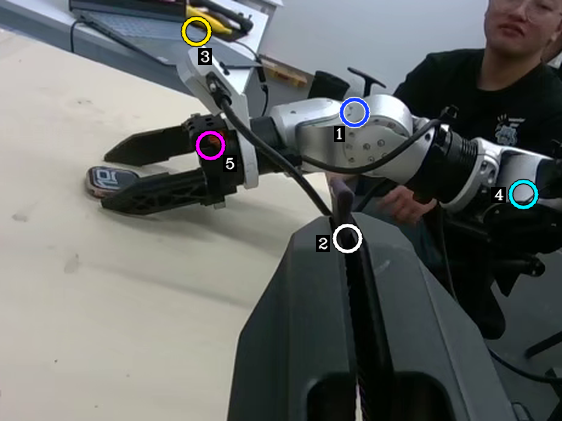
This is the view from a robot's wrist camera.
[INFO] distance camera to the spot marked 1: 0.379 m.
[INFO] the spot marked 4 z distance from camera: 0.380 m.
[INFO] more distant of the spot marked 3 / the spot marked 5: The spot marked 3.
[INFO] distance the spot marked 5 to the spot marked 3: 0.816 m.
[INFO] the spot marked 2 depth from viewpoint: 0.085 m.
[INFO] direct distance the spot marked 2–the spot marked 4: 0.349 m.
